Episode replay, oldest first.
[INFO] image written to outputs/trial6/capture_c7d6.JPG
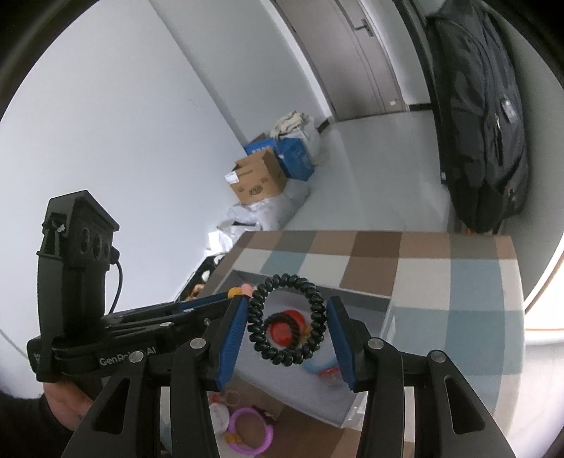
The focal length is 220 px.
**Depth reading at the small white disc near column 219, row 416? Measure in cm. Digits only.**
17.0

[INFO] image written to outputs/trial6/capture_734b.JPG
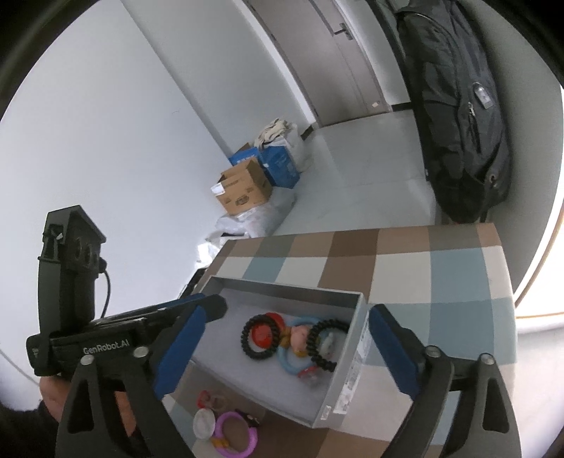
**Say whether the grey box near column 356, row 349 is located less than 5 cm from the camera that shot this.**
no

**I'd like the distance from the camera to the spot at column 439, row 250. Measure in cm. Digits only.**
19.1

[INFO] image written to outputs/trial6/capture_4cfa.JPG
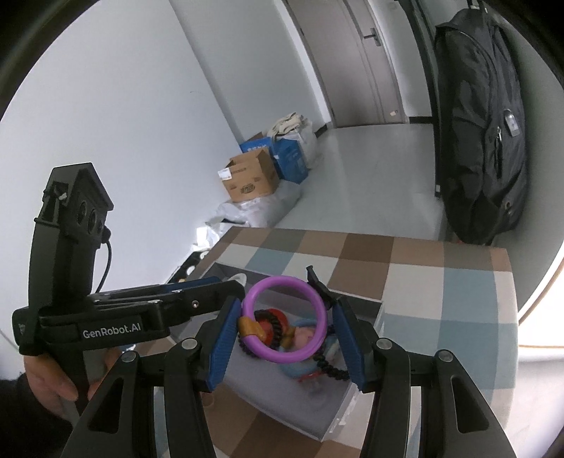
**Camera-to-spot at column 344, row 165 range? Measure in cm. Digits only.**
139.5

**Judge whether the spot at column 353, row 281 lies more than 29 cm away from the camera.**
no

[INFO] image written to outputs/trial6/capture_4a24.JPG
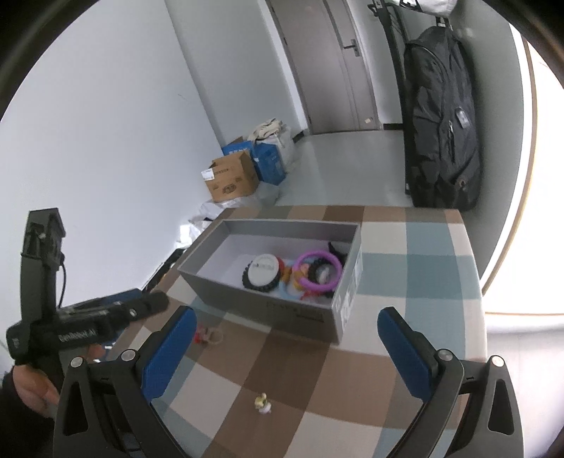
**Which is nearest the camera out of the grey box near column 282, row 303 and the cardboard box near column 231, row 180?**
grey box

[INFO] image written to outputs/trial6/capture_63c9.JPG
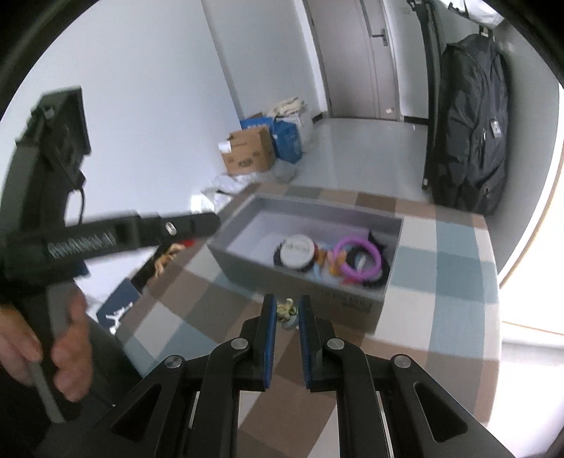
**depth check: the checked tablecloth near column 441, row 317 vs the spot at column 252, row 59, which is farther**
spot at column 252, row 59

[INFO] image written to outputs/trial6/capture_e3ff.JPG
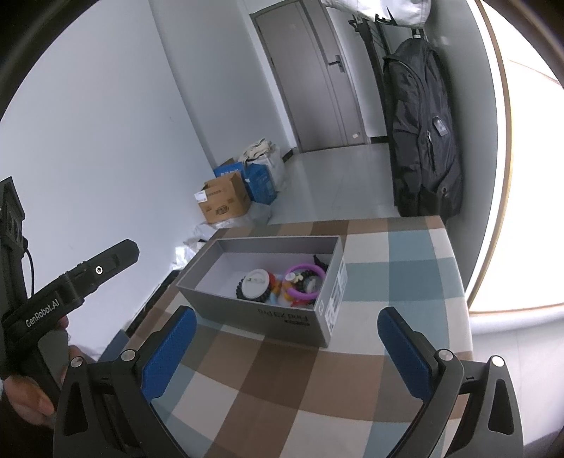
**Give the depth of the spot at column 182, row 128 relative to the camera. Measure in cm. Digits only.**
109.2

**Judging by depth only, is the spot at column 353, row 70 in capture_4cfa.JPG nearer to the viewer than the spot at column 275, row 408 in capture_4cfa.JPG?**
no

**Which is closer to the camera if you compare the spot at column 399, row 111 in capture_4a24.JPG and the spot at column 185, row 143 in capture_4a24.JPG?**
spot at column 185, row 143 in capture_4a24.JPG

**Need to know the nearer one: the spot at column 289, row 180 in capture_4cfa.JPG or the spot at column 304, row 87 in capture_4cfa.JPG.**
spot at column 289, row 180 in capture_4cfa.JPG

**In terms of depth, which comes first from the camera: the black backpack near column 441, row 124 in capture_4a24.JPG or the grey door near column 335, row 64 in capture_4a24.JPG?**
black backpack

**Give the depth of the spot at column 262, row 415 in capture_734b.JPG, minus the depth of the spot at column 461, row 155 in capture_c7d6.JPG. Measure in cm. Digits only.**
-10.3

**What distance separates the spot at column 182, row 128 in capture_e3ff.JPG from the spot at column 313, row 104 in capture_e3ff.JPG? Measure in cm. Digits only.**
158.2

